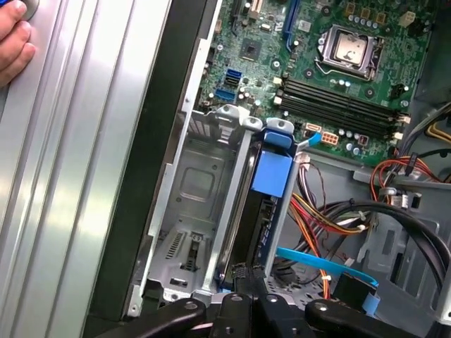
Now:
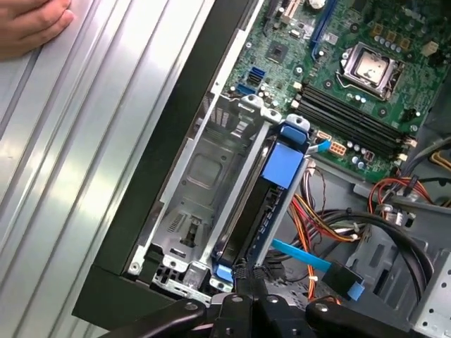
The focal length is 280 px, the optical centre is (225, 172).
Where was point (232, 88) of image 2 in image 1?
[211, 95]
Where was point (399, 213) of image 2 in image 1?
[404, 195]
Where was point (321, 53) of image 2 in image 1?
[296, 42]
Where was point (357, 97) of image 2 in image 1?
[341, 82]
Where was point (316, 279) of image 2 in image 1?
[329, 278]
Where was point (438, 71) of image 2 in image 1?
[420, 40]
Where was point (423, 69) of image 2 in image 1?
[403, 41]
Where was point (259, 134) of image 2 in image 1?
[243, 144]
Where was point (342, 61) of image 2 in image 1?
[319, 47]
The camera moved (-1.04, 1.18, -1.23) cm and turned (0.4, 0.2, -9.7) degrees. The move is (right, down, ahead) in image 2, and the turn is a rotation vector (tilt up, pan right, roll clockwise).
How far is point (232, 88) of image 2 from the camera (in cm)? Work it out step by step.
Same point in image 1: (211, 95)
Lens distortion: small
Corrected for the turn = (211, 95) rotated by (-0.4, -0.2, 9.7) degrees = (223, 96)
Disparity in x = 223 - 232 = -9 px, too small to triangulate
Depth ≈ 31.8 cm
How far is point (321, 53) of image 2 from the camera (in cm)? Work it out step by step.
Same point in image 1: (296, 42)
Lens distortion: small
Corrected for the turn = (296, 42) rotated by (-0.4, -0.2, 9.7) degrees = (315, 58)
Disparity in x = 315 - 321 = -6 px, too small to triangulate
Depth ≈ 31.8 cm
